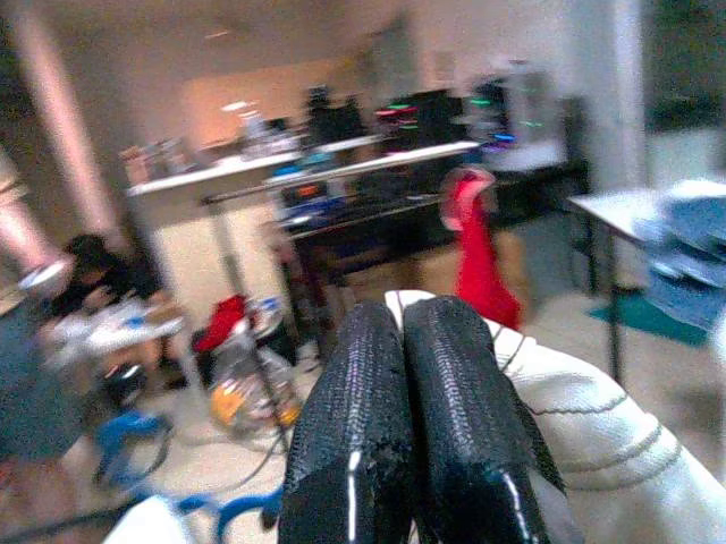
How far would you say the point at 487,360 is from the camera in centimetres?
7.0

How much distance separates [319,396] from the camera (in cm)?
6.7

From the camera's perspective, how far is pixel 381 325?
0.256 ft

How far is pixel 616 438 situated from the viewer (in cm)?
8.9

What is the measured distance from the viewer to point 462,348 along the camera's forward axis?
0.235ft

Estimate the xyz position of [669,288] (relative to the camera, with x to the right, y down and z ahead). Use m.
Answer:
(0.367, 0.024, 0.547)

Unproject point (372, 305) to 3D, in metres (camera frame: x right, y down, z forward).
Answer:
(0.002, 0.007, 0.090)

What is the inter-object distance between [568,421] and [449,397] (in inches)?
1.70

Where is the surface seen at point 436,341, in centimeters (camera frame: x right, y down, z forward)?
(1.2, 1.2, 7.4)

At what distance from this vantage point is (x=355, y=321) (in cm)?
8.2

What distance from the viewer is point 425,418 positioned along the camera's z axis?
63 mm

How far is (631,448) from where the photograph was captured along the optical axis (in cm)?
8.9

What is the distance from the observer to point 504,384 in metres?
0.067
